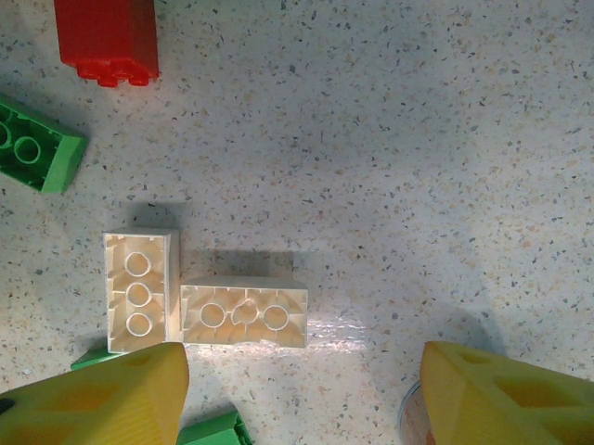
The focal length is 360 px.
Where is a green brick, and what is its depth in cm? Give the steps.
Location: (42, 152)
Edge pixels: (15, 179), (45, 117)
Apparent span = √((45 - 15)² + (179 - 117)²) = 69 px
True span ≈ 3.4 cm
Distance = focal length × true span / apparent span = 360 × 3.4 / 69 = 17.7 cm
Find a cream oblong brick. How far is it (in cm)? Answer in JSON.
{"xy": [141, 255], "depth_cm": 18.1}
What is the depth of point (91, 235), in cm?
20.2
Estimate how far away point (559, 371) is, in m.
0.21
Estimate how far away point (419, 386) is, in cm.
20.8
